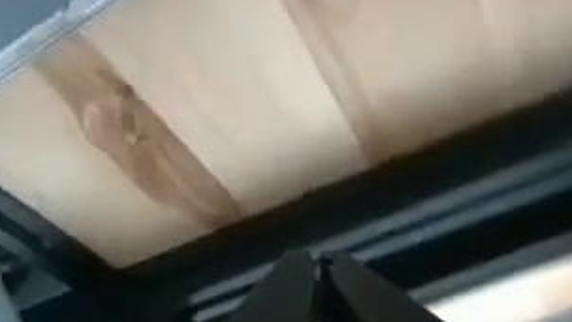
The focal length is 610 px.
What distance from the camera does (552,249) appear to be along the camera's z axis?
21.0 cm

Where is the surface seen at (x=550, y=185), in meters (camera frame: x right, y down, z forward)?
(0.080, 0.008, 0.186)

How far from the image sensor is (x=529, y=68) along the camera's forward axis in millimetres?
173

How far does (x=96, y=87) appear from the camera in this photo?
0.492 ft

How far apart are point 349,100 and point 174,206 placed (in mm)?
65

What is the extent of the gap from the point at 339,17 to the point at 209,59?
33mm

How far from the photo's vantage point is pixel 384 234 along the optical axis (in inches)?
7.56

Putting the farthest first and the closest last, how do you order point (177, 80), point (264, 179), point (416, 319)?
1. point (264, 179)
2. point (177, 80)
3. point (416, 319)

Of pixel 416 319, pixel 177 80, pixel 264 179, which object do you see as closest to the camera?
pixel 416 319

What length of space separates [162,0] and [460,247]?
12.7cm

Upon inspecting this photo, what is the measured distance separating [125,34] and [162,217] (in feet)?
0.238

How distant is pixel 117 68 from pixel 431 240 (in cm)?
11.2

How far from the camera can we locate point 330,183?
196 mm

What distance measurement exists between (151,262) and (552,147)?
13.2 cm

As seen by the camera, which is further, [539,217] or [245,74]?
[539,217]

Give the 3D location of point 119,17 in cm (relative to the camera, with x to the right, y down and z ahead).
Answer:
(-3.7, -3.2, 13.6)

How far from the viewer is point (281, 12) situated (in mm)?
143

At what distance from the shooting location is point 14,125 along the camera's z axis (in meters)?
0.154

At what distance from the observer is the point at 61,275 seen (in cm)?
19.7

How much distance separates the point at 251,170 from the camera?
0.185 metres

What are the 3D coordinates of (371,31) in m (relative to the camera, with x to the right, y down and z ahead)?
(0.021, -0.032, 0.153)

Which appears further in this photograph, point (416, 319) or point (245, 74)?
point (245, 74)
